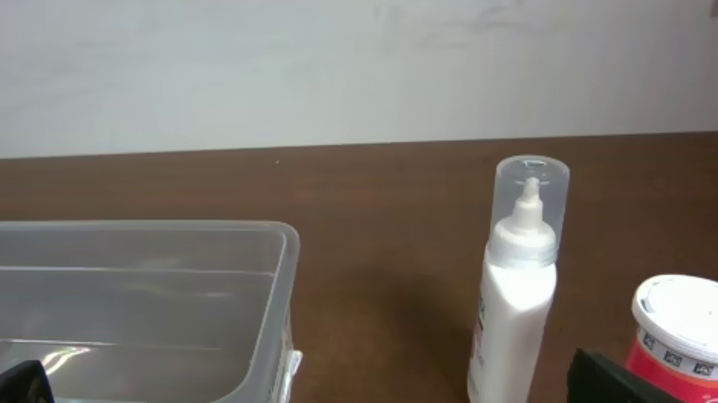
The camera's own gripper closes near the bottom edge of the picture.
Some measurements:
Could you work out how far sideways the hand needs to shift to line up with the bottle? Tell me briefly.
Answer: For the bottle: 10.2 centimetres right.
Could you work out how far sideways the hand needs to shift to line up with the white cap at (695, 313)? Tell me briefly.
Answer: For the white cap at (695, 313): 15.4 centimetres right.
remaining TCP advance to the white cap at (695, 313)? Tell me briefly.
Answer: Still 8.2 centimetres.
